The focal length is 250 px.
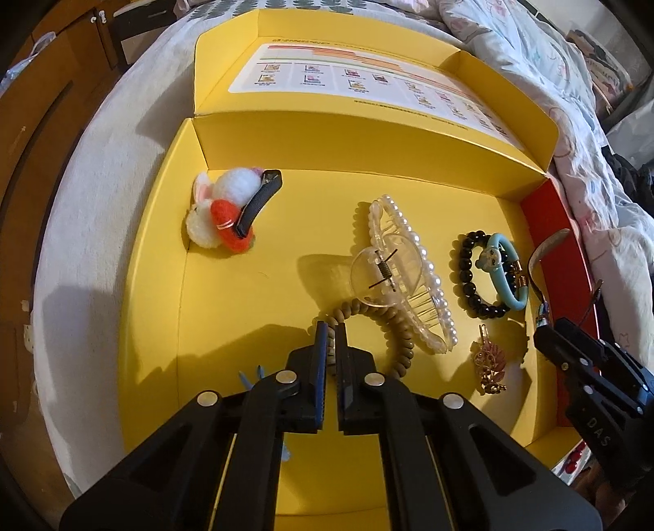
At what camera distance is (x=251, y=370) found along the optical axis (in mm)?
130

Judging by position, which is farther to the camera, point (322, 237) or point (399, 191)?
point (399, 191)

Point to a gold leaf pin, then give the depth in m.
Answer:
[488,364], 0.139 m

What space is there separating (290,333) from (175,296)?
0.073m

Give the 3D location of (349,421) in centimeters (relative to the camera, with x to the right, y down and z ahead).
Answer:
(0.6, 4.8, 6.7)

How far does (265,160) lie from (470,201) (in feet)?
0.593

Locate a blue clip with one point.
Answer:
[247,382]

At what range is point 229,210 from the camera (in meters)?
0.127

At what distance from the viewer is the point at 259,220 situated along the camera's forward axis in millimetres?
163

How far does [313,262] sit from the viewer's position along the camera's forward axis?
158 millimetres

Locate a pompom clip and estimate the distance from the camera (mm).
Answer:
(223, 216), 124 mm

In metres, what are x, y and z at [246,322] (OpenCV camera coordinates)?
(-0.048, 0.033, 0.139)

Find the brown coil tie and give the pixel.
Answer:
(396, 329)

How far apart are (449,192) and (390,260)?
0.399 feet

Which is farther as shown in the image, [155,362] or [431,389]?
[431,389]

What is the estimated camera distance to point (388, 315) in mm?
148

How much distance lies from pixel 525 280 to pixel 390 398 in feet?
0.591

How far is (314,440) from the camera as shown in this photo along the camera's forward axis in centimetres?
12.0

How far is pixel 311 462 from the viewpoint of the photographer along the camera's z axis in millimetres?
114

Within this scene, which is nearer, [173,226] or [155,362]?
[155,362]

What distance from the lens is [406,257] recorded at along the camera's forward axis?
12.9cm
